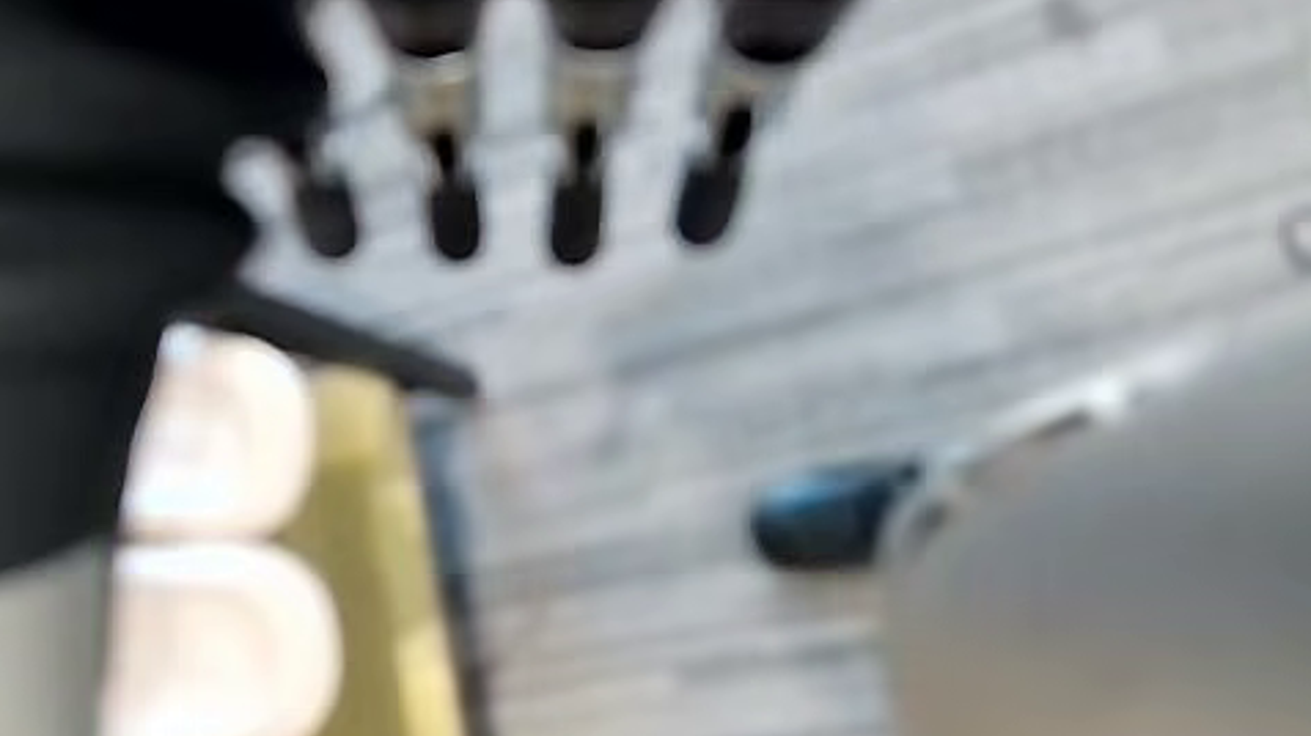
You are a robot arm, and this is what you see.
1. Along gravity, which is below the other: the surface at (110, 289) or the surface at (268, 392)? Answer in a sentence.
Of the surface at (110, 289) and the surface at (268, 392), the surface at (268, 392) is lower.
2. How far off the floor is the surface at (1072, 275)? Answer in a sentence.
The surface at (1072, 275) is 0.0 centimetres above the floor.
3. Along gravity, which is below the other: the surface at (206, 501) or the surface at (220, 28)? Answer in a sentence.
The one that's lower is the surface at (206, 501).
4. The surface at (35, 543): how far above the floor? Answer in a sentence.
Measured up from the floor, the surface at (35, 543) is at 57.5 centimetres.
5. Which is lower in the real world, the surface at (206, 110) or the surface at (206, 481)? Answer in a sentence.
Of the surface at (206, 110) and the surface at (206, 481), the surface at (206, 481) is lower.
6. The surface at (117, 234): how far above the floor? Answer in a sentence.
Relative to the floor, the height of the surface at (117, 234) is 58.6 centimetres.
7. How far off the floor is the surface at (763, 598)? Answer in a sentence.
The surface at (763, 598) is 0.0 centimetres above the floor.
